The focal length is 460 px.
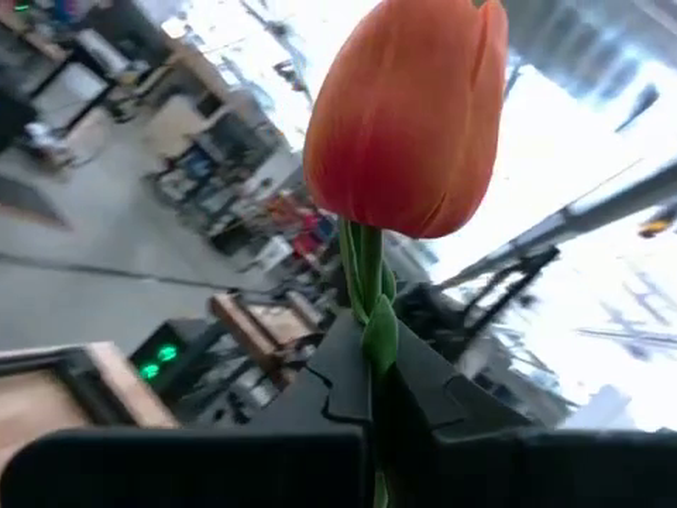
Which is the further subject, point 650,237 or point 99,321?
point 650,237

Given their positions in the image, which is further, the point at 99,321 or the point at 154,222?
the point at 154,222

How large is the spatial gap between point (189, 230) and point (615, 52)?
503.1 cm

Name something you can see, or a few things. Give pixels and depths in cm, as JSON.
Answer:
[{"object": "tulip", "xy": [411, 120], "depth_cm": 7.9}]

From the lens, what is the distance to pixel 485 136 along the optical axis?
0.082 meters

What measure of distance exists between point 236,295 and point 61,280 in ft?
4.967

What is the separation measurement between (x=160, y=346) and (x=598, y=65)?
2462 millimetres

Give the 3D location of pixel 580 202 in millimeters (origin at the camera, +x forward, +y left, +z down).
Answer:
(2552, -1345, -286)

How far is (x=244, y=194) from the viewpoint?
5.578m

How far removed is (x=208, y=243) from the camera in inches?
232.24

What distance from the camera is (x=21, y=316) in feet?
7.311

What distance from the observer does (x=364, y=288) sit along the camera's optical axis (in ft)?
0.302

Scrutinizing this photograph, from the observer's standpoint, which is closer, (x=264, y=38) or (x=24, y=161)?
(x=24, y=161)

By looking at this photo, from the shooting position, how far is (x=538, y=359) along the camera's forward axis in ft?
15.589

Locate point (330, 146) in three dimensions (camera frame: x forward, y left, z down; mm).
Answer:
(83, 1, -19)

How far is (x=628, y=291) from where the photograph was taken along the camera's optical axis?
13.037 feet

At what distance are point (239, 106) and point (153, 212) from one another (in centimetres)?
165.5

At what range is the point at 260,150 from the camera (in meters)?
5.570
